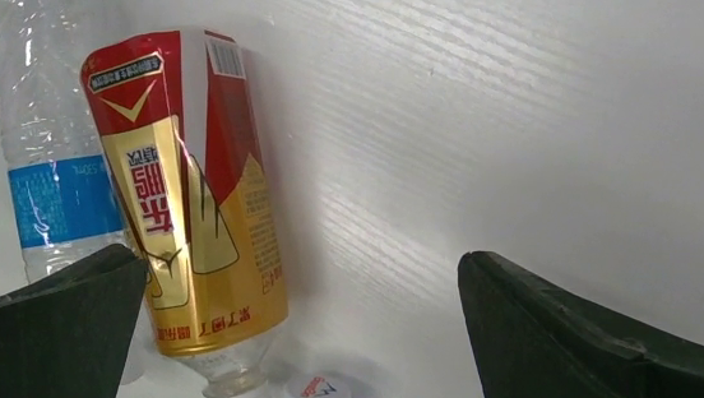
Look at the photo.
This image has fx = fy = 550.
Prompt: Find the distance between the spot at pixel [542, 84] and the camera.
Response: 24.3 cm

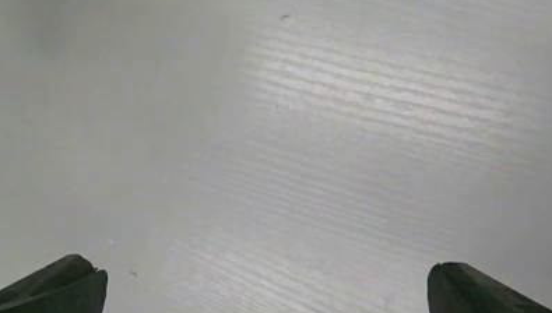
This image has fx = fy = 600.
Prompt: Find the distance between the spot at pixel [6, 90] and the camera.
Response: 38.0 cm

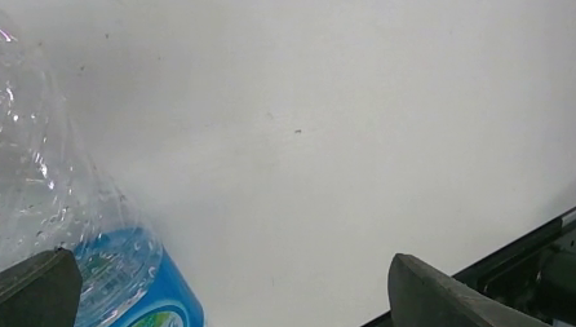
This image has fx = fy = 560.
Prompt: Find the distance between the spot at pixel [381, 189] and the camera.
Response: 37.0 cm

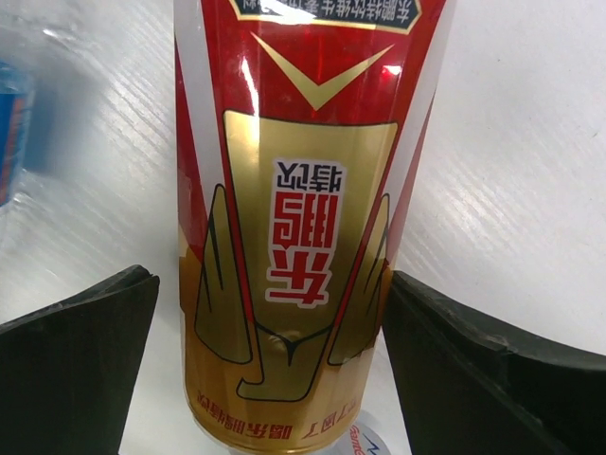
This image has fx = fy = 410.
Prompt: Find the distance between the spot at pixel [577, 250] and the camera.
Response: 18.2 cm

